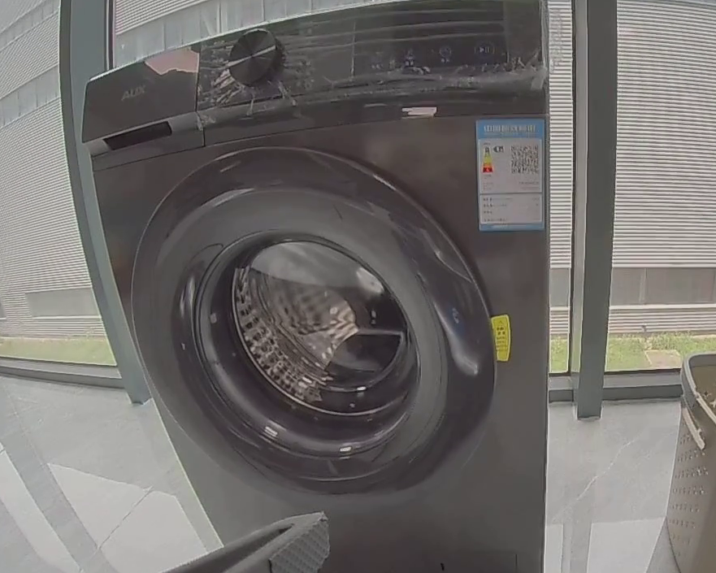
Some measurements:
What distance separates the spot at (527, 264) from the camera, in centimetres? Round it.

Its depth is about 41 centimetres.

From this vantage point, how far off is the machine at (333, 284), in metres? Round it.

0.53 metres, roughly.

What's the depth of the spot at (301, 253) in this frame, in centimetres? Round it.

Roughly 51 centimetres from the viewpoint.

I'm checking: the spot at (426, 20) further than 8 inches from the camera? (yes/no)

yes

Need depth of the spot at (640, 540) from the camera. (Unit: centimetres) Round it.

Around 56 centimetres.

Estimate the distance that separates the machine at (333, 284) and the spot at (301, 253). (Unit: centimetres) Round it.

About 5 centimetres apart.

